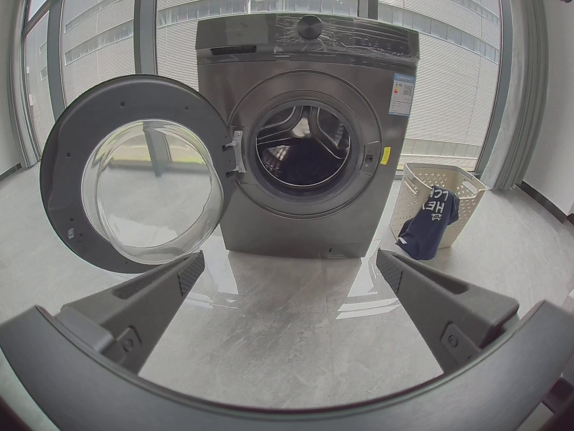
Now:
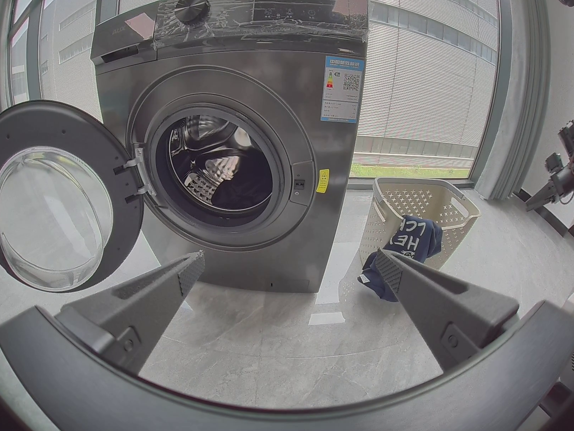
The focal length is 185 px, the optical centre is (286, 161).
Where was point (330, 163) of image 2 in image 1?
[390, 144]
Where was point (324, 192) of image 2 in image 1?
[385, 163]
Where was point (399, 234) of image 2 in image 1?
[429, 200]
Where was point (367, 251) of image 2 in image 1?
[398, 223]
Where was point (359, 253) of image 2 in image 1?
[390, 227]
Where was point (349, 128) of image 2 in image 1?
[403, 120]
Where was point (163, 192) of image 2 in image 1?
[250, 170]
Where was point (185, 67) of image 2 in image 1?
[299, 69]
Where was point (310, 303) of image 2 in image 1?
[360, 266]
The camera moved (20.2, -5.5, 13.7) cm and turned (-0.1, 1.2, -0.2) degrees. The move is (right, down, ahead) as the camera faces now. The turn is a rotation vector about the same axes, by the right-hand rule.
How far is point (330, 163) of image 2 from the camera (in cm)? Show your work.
Same point in image 1: (390, 144)
Lens distortion: too large to triangulate
Estimated depth ≈ 34.6 cm
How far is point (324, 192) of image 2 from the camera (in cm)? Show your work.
Same point in image 1: (385, 163)
Lens distortion: too large to triangulate
Estimated depth ≈ 37.2 cm
